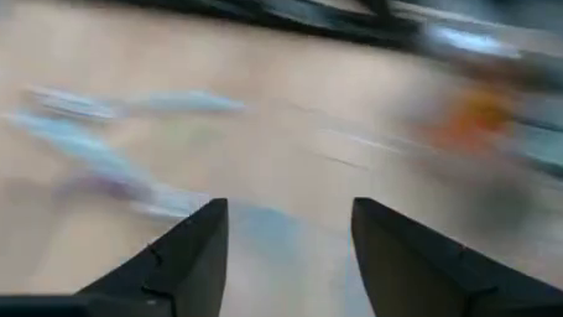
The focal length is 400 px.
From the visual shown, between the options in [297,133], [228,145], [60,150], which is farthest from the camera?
[297,133]

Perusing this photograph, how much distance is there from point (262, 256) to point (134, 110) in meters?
0.187

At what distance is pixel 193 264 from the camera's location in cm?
6.7

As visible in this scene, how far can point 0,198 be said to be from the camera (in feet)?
0.906

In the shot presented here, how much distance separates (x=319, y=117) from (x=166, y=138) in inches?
6.89

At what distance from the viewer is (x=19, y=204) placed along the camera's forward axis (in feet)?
0.912

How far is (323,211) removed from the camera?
36.2 centimetres

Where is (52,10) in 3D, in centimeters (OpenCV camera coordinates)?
(-26.9, -17.4, 44.0)

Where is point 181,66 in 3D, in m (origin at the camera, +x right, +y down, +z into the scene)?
(-0.114, -0.104, 0.440)

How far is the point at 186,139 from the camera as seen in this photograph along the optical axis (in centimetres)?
37.0

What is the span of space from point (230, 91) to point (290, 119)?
7.3cm

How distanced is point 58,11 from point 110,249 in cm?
32.1

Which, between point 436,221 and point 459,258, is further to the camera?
point 436,221

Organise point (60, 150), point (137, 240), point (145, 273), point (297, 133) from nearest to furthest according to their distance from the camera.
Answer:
point (145, 273) < point (137, 240) < point (60, 150) < point (297, 133)

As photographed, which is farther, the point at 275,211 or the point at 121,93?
the point at 121,93

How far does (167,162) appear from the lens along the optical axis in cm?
34.4

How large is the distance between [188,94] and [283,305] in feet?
0.763

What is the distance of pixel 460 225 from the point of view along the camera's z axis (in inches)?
15.23

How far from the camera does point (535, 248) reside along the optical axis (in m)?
0.384

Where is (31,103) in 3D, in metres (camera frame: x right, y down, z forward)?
(-0.227, -0.050, 0.342)

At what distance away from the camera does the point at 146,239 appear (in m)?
0.291

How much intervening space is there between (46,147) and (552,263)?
45.3 cm

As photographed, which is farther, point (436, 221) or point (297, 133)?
point (297, 133)
